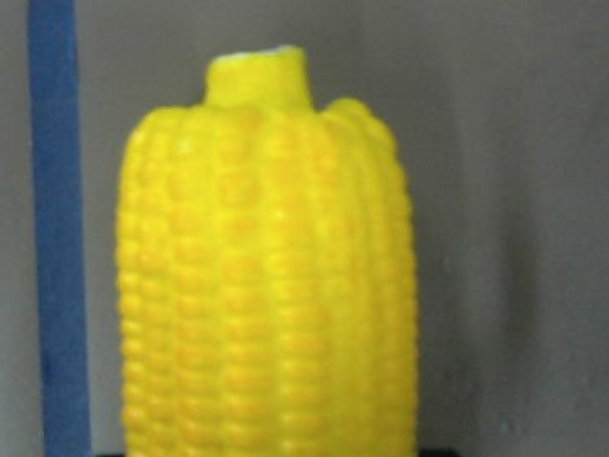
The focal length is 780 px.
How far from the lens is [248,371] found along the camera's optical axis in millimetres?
119

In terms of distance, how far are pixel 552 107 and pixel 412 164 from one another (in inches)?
1.20

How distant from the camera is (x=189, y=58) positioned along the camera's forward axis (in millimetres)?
158

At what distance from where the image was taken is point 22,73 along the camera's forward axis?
0.156m

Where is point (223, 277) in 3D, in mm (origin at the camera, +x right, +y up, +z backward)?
(-12, -7, -120)

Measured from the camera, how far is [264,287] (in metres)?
0.119

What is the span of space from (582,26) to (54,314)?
0.405 ft

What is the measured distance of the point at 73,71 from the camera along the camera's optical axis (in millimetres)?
156

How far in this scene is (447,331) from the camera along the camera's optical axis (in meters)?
0.168

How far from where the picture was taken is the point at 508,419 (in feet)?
0.559

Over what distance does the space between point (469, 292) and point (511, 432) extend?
0.031 metres

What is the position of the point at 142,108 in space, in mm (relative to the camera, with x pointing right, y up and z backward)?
(-33, 25, -158)

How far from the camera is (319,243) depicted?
0.396 ft

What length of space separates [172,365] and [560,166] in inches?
3.62

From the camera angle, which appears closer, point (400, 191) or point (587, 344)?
point (400, 191)

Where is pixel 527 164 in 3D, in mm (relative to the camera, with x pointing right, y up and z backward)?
(45, 13, -166)

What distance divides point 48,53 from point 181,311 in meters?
0.068

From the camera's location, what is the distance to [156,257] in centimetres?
12.3

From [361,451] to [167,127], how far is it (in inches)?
2.36

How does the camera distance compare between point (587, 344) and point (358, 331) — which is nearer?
point (358, 331)
